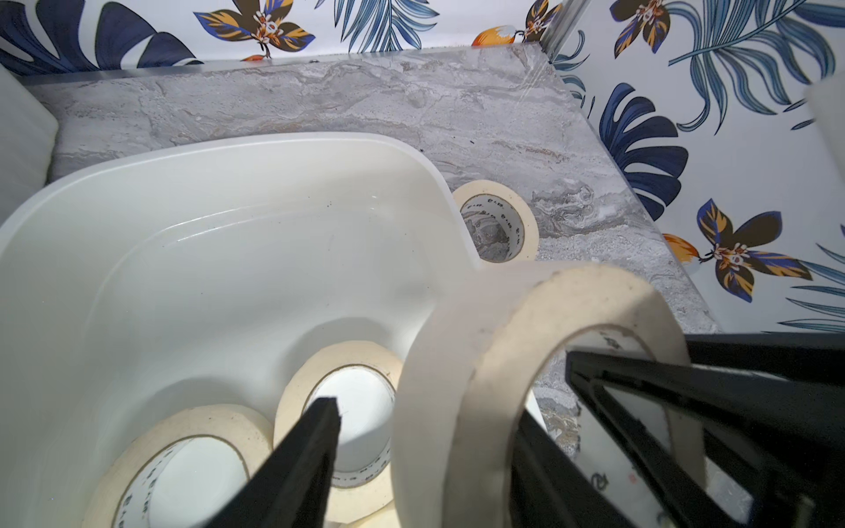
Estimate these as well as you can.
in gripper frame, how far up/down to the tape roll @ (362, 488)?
16 cm down.
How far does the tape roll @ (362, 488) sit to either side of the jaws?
4 cm left.
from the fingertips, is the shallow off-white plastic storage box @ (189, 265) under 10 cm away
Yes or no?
No
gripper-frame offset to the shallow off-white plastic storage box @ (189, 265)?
22 cm left, 6 cm down, 19 cm forward.
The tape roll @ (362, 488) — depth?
22 cm.
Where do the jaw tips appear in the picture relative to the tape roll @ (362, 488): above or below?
Above.
